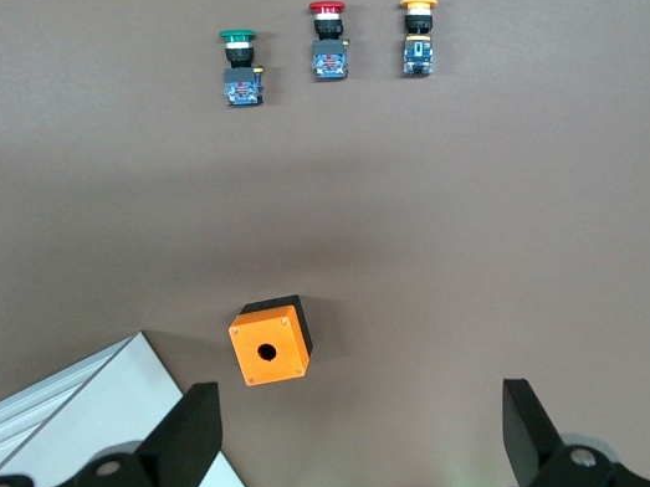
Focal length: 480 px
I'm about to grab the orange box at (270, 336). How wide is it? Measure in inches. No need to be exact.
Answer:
4
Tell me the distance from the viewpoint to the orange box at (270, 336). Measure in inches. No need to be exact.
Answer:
22
